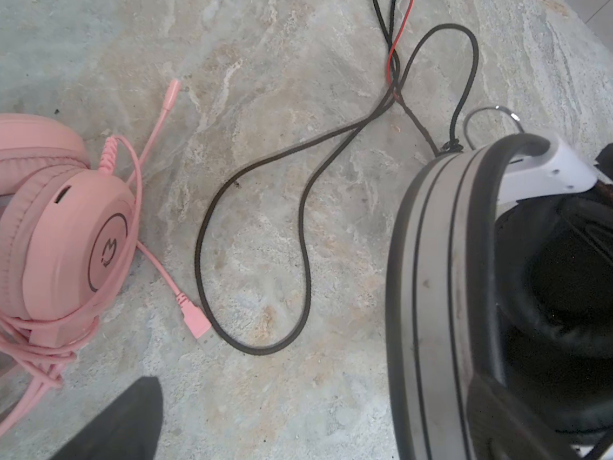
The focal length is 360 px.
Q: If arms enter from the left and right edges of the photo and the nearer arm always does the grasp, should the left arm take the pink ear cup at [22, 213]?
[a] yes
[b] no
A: [a]
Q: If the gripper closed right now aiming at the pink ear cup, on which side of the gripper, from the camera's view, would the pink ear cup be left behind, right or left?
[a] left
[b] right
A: [a]
